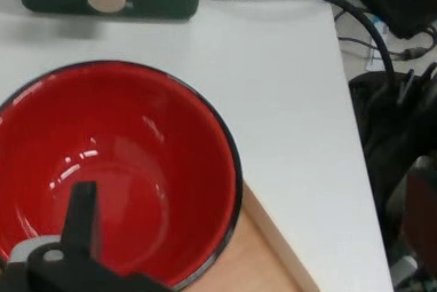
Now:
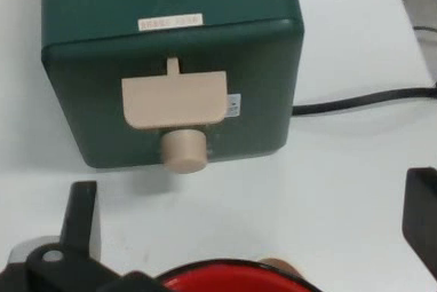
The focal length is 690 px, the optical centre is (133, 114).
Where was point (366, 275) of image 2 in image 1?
[244, 120]
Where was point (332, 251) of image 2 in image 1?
[219, 99]
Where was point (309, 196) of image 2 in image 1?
[208, 57]
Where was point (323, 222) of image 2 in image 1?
[216, 78]
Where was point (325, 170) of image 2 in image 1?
[226, 40]
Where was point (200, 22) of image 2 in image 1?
out of view
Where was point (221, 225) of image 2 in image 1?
hidden
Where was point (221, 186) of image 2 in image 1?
[136, 40]
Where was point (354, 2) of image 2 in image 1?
out of view
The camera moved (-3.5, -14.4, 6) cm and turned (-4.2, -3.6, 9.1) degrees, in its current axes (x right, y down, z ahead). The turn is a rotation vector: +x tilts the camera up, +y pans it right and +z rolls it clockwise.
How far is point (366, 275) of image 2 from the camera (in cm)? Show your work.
Same point in image 1: (244, 120)
Lens distortion: small
With the camera's turn undone = (244, 120) rotated by (4.2, 3.6, -9.1) degrees = (285, 48)
Disparity in y = 48 − 275 = -227 px
Pixels from centre = 48 − 114 = -66 px
Depth = (focal length × move down − pixels from centre × move ahead) ÷ disparity = (690 × (-14.4) − (-66) × 6) ÷ (-227) = (-9936 − (-396)) ÷ (-227) = -9540 ÷ (-227) = 42.0 cm
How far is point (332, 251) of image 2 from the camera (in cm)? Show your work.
Same point in image 1: (219, 99)
Lens distortion: small
With the camera's turn undone = (219, 99) rotated by (4.2, 3.6, -9.1) degrees = (256, 31)
Disparity in y = 31 − 251 = -220 px
Pixels from centre = 31 − 114 = -83 px
Depth = (focal length × move down − pixels from centre × move ahead) ÷ disparity = (690 × (-14.4) − (-83) × 6) ÷ (-220) = (-9936 − (-498)) ÷ (-220) = -9438 ÷ (-220) = 42.9 cm
